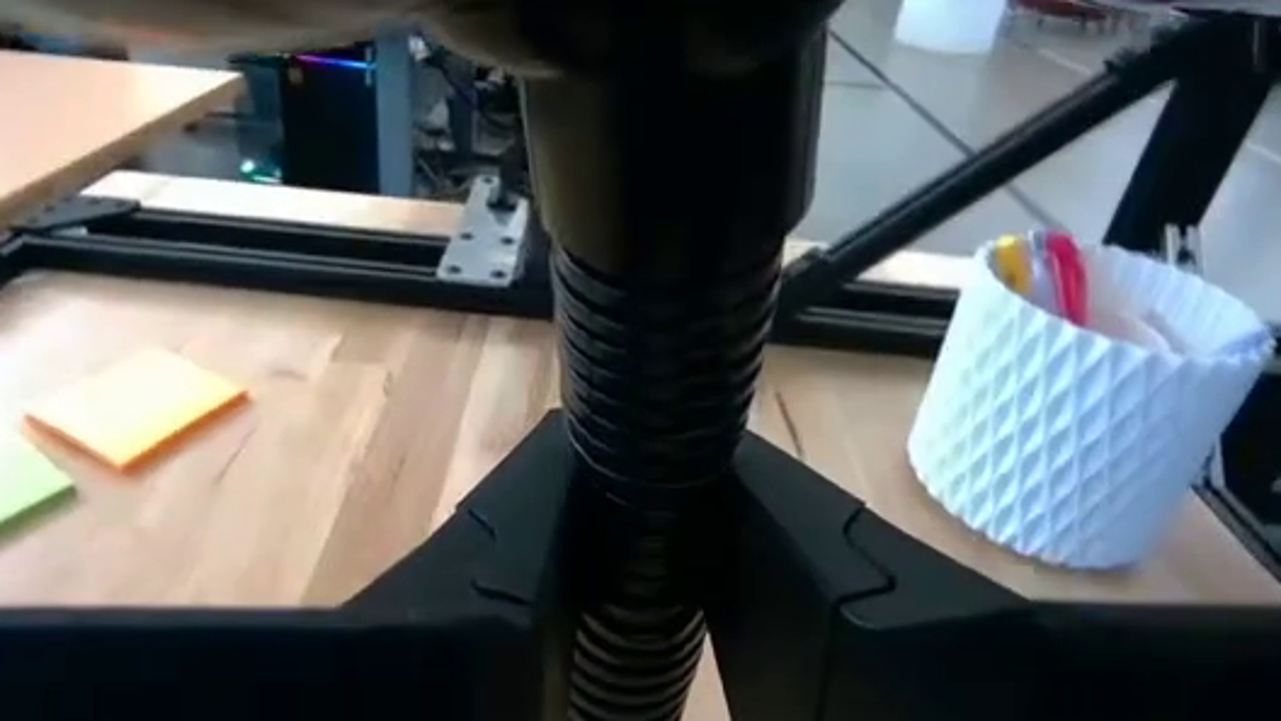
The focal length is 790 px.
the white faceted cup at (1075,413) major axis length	6 inches
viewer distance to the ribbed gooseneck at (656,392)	3 inches
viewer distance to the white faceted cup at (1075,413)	13 inches
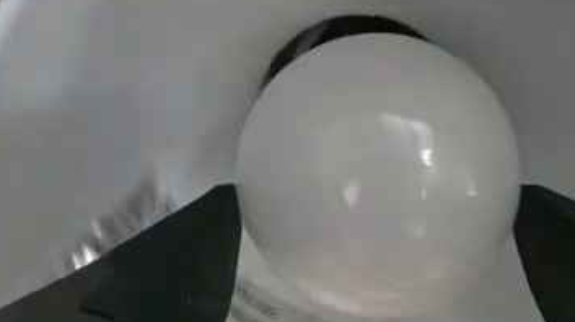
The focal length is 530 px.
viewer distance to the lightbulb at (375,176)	4 inches
